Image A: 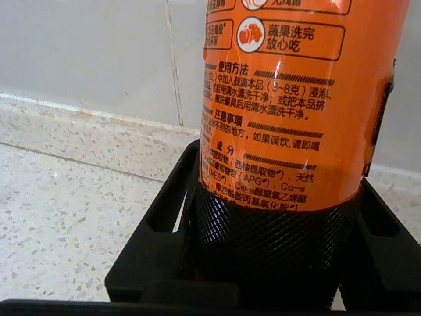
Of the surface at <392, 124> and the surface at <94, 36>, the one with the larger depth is the surface at <94, 36>.
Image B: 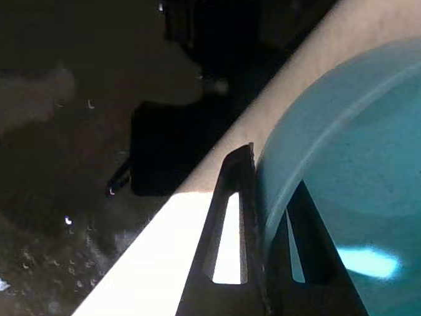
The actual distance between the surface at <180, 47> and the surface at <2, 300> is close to 124 millimetres.
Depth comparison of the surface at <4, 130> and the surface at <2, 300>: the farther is the surface at <2, 300>.
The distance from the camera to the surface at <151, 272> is 166 millimetres.
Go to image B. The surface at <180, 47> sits 134 millimetres from the camera.
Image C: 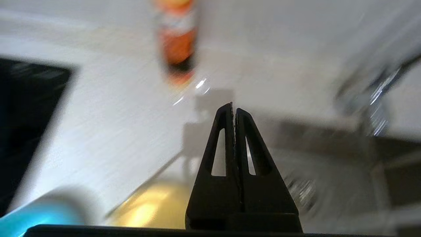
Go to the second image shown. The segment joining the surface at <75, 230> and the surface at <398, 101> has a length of 125 millimetres.
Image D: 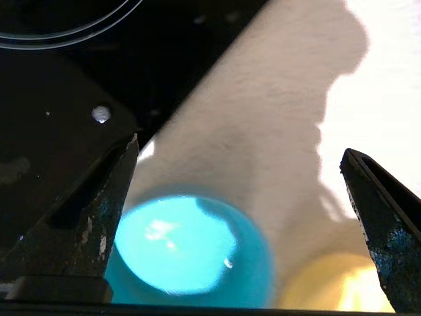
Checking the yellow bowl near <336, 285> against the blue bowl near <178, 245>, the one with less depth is the blue bowl.
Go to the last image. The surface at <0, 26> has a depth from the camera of 168 millimetres.
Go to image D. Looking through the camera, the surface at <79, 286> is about 60 millimetres away.
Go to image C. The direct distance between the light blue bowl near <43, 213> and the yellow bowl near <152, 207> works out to 150 millimetres.
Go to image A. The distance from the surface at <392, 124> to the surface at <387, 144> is 13 millimetres.
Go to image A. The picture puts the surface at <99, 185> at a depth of 238 millimetres.
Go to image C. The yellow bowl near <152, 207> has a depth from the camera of 324 millimetres.
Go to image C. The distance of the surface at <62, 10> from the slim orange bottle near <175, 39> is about 228 millimetres.
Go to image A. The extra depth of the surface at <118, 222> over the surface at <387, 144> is 28 millimetres.
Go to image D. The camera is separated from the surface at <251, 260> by 220 millimetres.
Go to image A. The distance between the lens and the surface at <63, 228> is 205 millimetres.
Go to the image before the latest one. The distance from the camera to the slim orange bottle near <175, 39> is 291 millimetres.
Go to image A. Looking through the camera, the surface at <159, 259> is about 76 millimetres away.
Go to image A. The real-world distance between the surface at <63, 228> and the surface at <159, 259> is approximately 157 millimetres.
